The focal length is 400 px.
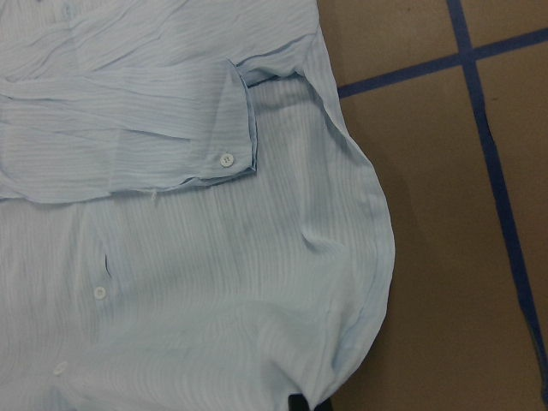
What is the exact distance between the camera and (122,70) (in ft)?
1.299

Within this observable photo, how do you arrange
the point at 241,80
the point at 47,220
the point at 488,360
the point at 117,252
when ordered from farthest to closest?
1. the point at 47,220
2. the point at 117,252
3. the point at 241,80
4. the point at 488,360

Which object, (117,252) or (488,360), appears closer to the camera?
(488,360)

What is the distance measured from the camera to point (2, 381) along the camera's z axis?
16.39 inches

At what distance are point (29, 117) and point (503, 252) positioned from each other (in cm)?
47.2

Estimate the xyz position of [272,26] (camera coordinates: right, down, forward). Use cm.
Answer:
(-0.2, -15.7, 35.0)

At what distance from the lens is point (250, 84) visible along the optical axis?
13.99 inches

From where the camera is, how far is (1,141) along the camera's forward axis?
17.05 inches

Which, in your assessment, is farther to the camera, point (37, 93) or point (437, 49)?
point (37, 93)

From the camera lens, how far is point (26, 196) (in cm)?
42.0

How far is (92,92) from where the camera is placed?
1.326 feet

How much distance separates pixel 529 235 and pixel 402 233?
0.089 m

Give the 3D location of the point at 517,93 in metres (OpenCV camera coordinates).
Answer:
(0.183, -0.083, 0.298)

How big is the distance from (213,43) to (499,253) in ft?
0.990

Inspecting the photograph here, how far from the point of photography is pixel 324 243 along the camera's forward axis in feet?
1.077

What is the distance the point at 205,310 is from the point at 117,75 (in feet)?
0.812

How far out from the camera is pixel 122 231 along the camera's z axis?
0.385 m

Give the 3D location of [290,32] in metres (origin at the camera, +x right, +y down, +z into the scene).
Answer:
(0.013, -0.148, 0.339)

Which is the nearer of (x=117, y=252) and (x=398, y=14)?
(x=398, y=14)

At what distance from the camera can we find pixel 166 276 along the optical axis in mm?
369

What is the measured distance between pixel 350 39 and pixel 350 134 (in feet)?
0.269

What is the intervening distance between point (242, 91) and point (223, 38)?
5.6 cm

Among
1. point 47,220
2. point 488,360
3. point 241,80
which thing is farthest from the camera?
point 47,220
